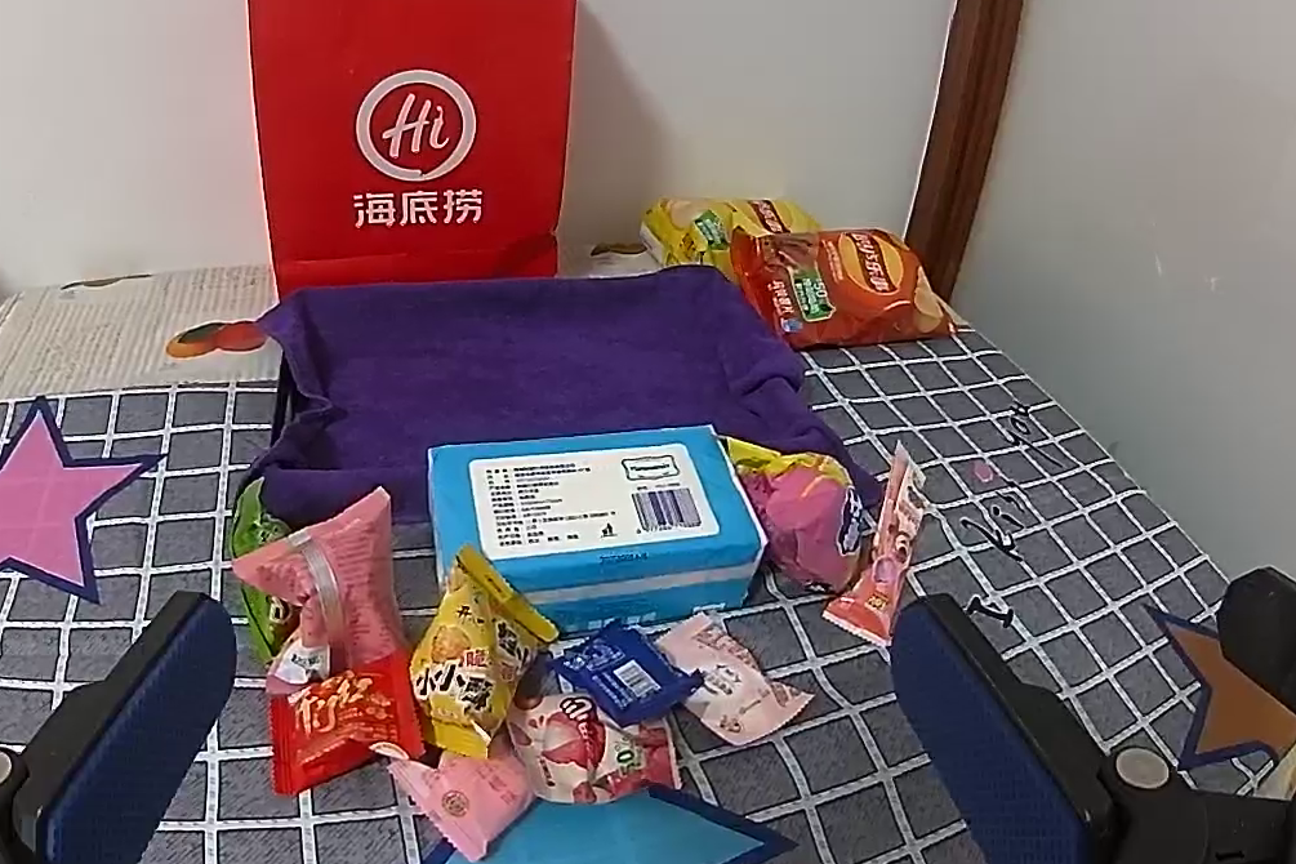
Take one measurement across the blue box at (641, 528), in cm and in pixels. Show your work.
True size ≈ 15.7 cm
Edges: (434, 544), (756, 520)
Size in the image = sqrt((756 - 434)^2 + (544 - 520)^2) = 323 px
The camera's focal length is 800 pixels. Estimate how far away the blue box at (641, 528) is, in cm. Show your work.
Distance from the camera = focal length * true size / size in the image = 800 * 15.7 / 323 = 38.9 cm
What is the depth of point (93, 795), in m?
0.064
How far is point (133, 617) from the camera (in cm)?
35.9
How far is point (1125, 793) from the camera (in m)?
0.058
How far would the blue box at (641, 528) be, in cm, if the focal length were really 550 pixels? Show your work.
Distance from the camera = focal length * true size / size in the image = 550 * 15.7 / 323 = 26.7 cm
